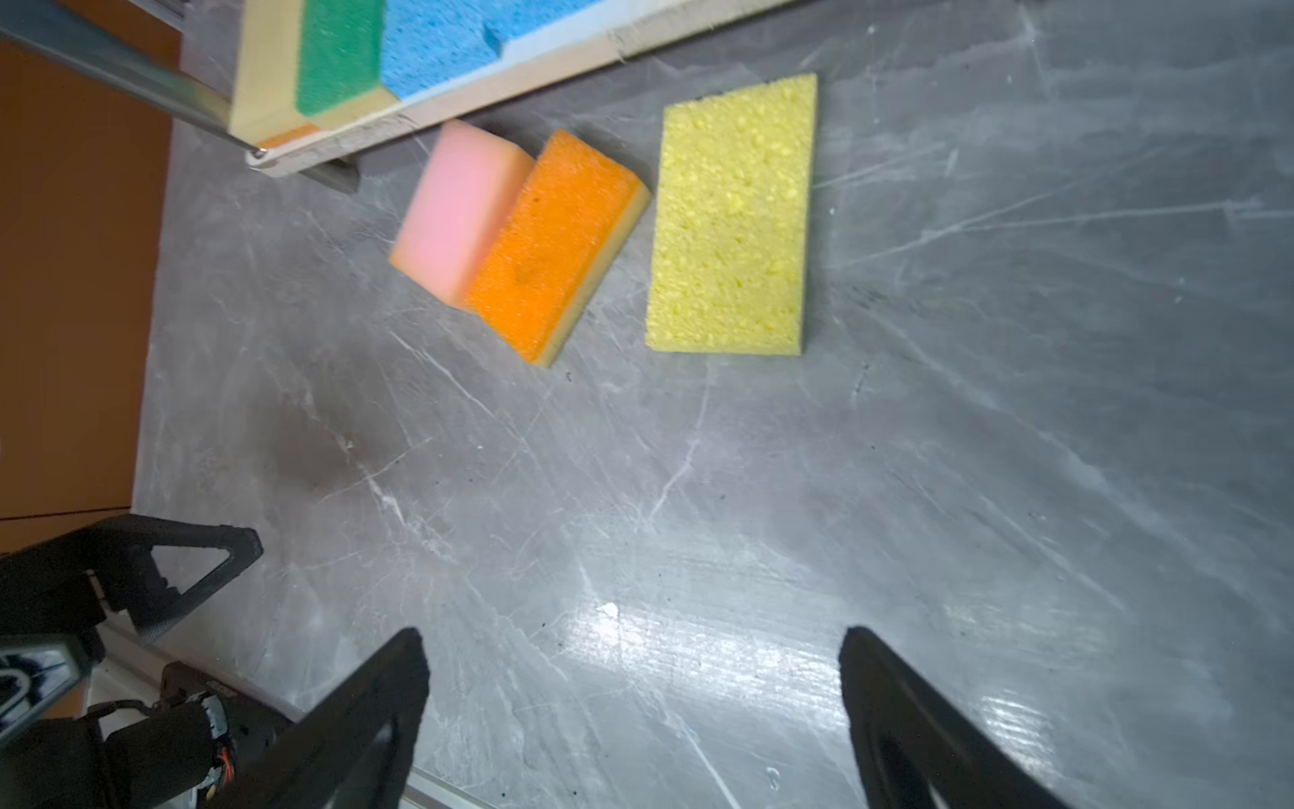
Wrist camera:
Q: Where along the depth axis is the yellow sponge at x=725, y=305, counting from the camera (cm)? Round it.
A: 22 cm.
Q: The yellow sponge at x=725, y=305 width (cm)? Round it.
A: 7 cm.
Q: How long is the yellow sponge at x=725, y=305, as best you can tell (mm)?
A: 122 mm.
